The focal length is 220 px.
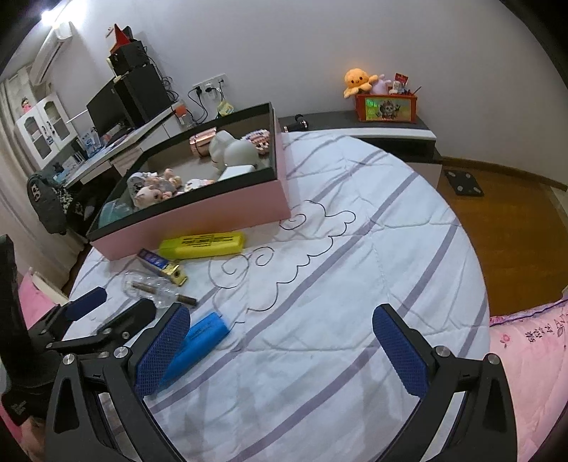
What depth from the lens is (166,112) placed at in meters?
1.05

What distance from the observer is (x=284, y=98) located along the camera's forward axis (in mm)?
1114

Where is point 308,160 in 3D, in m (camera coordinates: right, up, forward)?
(0.036, 0.106, 0.263)

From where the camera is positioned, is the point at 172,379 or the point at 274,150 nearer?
the point at 172,379

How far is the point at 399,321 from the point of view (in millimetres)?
84

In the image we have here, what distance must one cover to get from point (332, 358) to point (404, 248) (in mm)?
103

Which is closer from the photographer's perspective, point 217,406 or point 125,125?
point 217,406

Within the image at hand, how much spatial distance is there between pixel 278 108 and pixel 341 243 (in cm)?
129.9

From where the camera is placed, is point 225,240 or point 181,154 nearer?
point 225,240

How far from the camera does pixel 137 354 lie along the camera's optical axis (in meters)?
0.06

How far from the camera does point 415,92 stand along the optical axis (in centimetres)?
83.8

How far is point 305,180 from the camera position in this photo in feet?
0.78

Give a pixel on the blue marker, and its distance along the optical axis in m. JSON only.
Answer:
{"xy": [198, 341], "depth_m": 0.147}

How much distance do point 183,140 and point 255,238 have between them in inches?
11.39

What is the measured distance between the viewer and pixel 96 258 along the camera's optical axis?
273 mm

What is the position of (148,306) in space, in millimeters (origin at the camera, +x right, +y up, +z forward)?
(-95, -46, 134)

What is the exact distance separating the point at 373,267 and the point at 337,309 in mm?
43

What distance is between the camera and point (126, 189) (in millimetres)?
310
